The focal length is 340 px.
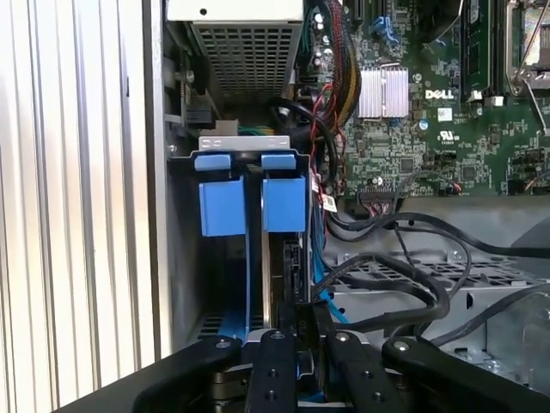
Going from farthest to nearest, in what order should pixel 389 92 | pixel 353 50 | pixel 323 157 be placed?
pixel 389 92 → pixel 323 157 → pixel 353 50

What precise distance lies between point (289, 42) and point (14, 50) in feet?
0.915

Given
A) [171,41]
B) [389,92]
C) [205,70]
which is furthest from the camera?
[389,92]

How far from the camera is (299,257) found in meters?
0.176

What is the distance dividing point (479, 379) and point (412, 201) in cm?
25.2

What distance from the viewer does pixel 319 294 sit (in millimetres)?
205

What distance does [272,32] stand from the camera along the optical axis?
16.4cm

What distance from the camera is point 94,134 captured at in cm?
31.0

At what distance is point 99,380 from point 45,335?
0.065 m

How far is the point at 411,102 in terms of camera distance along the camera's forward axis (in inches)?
11.96

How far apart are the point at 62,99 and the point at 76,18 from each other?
0.245 feet

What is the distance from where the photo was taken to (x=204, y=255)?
9.74 inches

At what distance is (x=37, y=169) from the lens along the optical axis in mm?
307

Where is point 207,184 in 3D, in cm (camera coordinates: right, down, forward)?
(-3.2, -1.3, 16.4)

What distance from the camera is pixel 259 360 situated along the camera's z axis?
9.5 centimetres

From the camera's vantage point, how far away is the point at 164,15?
0.152 m

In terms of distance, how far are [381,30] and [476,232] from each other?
20.8 cm

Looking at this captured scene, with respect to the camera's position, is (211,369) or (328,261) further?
(328,261)

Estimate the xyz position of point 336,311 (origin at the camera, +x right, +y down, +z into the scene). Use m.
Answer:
(0.041, 0.066, 0.224)

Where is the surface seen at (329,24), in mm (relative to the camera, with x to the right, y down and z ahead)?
(38, -127, 231)

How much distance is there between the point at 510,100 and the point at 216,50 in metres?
0.278

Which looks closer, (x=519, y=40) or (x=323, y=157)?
(x=323, y=157)
